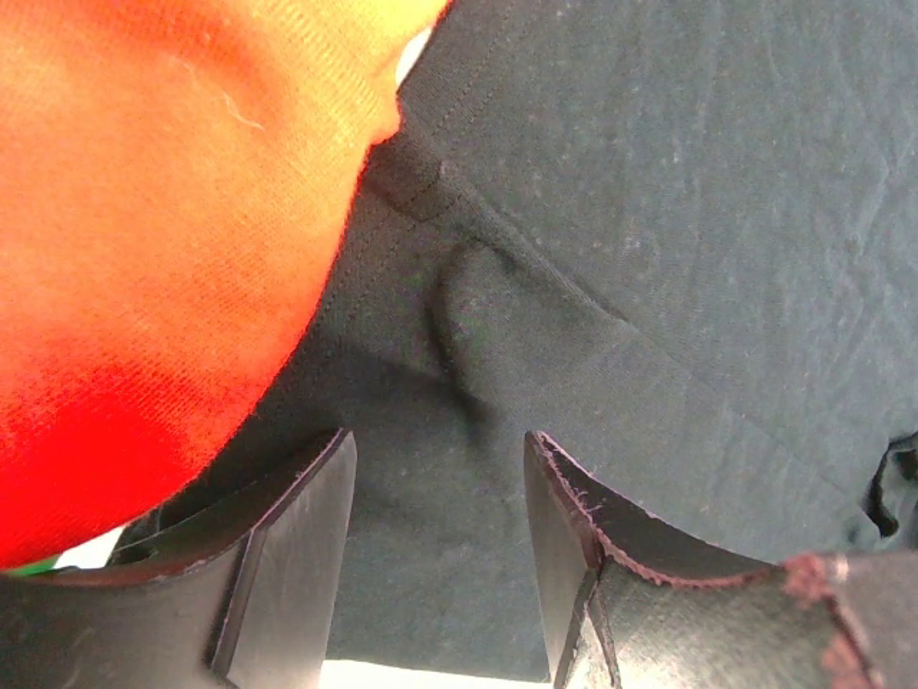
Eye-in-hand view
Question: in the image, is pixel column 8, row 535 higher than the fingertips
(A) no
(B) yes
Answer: A

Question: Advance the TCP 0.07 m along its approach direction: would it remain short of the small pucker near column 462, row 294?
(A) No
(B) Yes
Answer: A

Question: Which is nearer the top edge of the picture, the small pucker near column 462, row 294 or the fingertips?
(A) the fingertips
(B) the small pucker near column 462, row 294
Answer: B

